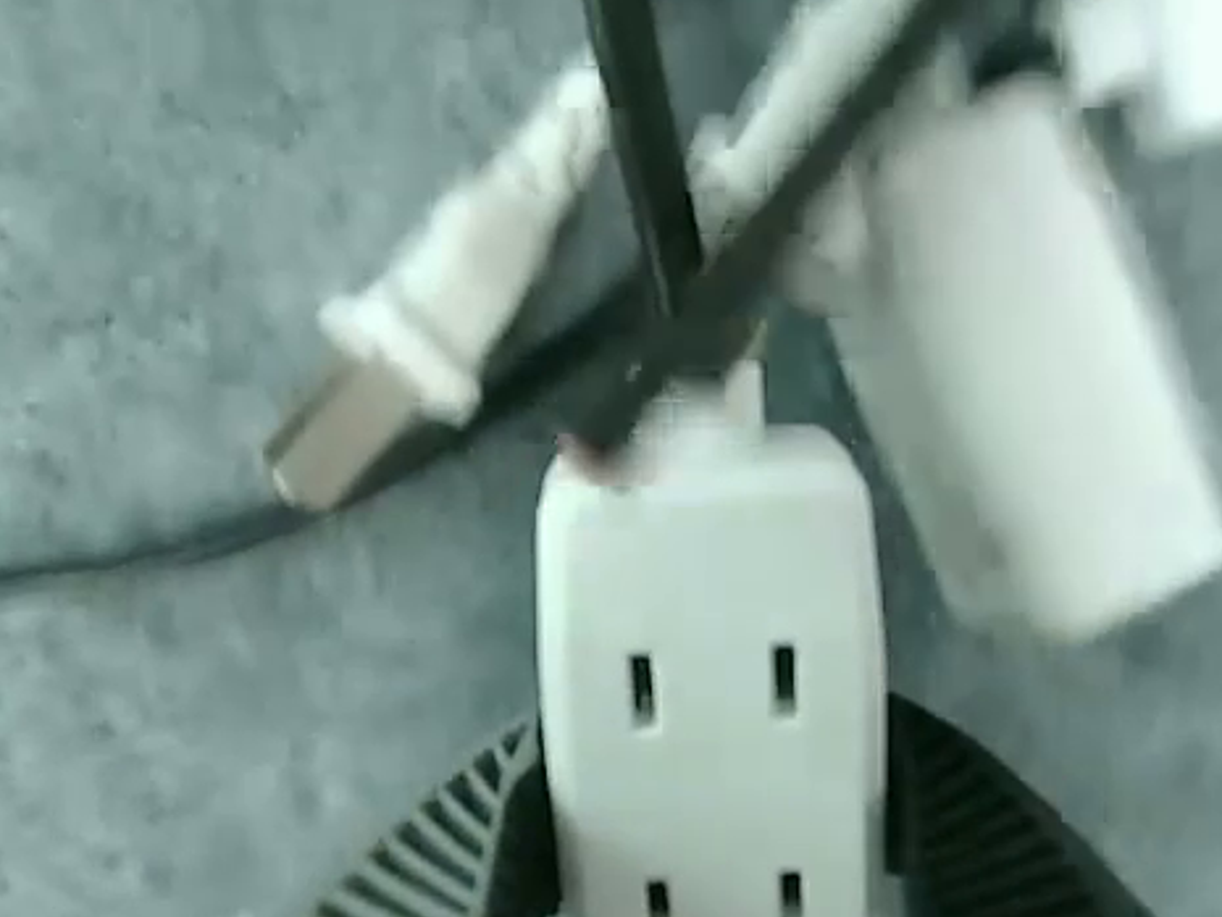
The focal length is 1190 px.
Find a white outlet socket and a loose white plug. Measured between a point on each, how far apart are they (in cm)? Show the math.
White outlet socket: at (713, 700), depth ≈ 10.1 cm
Loose white plug: at (424, 340), depth ≈ 10.3 cm
Offset in the image plane ≈ 4.0 cm
Depth offset = 10.3 - 10.1 = 0.2 cm
Distance = sqrt(offset in the image plane^2 + depth offset^2) = sqrt(4.0^2 + 0.2^2) = 4.0 cm
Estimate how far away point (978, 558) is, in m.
0.114
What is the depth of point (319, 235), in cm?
11.9
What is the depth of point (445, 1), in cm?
11.7
